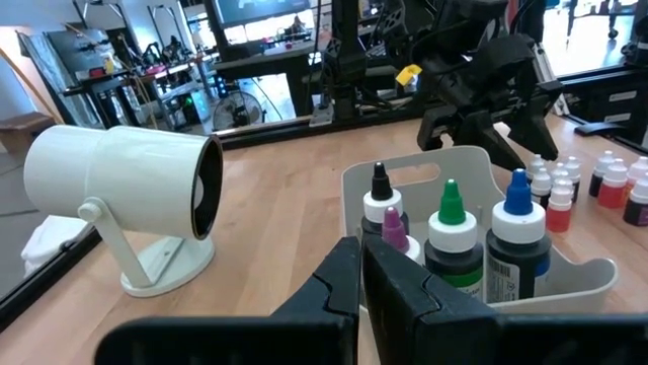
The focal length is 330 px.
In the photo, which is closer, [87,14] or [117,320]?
[117,320]

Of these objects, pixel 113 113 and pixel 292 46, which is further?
pixel 113 113

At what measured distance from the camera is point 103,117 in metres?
4.09

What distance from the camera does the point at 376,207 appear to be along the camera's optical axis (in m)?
0.23

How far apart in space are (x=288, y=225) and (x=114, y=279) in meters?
0.21

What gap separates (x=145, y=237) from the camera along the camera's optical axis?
448mm

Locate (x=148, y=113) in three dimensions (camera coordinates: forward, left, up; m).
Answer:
(4.305, 2.356, 0.958)

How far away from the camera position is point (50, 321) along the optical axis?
0.33 metres

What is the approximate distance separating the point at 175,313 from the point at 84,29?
17.647ft

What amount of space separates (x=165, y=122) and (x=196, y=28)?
1.31 metres

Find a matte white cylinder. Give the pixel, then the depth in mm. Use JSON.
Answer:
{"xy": [120, 188], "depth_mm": 285}

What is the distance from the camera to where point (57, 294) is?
1.224ft

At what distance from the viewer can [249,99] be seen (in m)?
3.42

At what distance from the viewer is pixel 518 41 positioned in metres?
0.35

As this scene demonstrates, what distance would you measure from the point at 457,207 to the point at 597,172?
248 millimetres

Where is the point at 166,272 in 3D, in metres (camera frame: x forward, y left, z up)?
(0.354, 0.174, -0.094)

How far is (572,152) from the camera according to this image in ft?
1.44

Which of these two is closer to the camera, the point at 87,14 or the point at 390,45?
the point at 390,45
